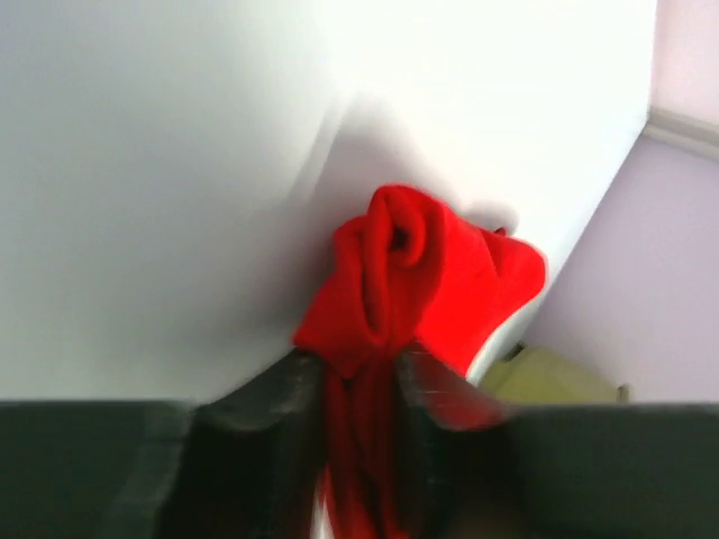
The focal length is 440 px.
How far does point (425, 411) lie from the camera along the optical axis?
7.2cm

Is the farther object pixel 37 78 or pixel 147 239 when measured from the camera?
pixel 147 239

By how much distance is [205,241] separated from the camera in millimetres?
98

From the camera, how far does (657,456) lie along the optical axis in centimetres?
3.2

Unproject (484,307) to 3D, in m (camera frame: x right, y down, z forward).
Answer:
(0.057, 0.016, 0.206)

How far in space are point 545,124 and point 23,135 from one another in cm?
25.2

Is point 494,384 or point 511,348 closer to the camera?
point 494,384

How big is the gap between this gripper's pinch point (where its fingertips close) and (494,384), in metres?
0.478

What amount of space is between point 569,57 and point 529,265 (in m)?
0.113

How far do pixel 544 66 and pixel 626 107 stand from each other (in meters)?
0.298

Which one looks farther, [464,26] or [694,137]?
[694,137]

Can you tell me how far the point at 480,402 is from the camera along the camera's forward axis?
76 millimetres

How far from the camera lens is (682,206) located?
2.150 ft

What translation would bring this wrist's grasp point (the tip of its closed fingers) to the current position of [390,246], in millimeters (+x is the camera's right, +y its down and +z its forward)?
(10, -26, -11)

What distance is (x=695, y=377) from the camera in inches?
26.00

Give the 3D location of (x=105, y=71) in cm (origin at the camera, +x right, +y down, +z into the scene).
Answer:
(-4.0, -3.1, 6.7)

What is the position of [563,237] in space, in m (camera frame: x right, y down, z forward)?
(0.245, -0.044, 0.534)

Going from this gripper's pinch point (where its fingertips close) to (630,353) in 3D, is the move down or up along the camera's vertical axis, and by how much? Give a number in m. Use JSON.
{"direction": "down", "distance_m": 0.112}

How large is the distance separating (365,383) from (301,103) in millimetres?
72

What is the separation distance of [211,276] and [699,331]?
30.58 inches

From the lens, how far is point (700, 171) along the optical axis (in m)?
0.641

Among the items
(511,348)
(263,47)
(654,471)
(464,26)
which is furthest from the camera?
(511,348)

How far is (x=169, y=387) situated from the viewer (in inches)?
4.40

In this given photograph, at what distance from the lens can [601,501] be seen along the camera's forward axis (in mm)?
30

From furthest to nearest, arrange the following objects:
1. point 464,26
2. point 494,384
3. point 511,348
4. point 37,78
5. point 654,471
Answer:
1. point 511,348
2. point 494,384
3. point 464,26
4. point 37,78
5. point 654,471

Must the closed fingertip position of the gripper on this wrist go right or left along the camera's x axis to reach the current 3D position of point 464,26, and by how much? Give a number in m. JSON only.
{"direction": "right", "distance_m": 0.034}
